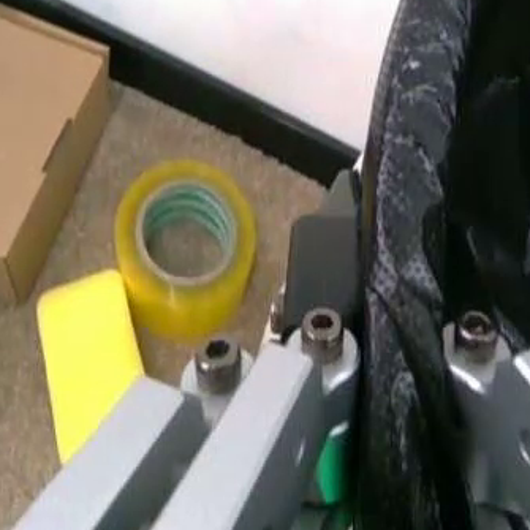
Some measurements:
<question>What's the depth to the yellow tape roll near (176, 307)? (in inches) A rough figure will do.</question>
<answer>approx. 17 inches</answer>
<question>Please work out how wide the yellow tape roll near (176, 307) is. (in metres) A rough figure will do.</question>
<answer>approx. 0.12 metres</answer>
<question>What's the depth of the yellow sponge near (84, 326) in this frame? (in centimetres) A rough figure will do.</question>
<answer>approx. 40 centimetres</answer>
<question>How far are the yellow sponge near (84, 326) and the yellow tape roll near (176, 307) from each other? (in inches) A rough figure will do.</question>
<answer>approx. 3 inches</answer>
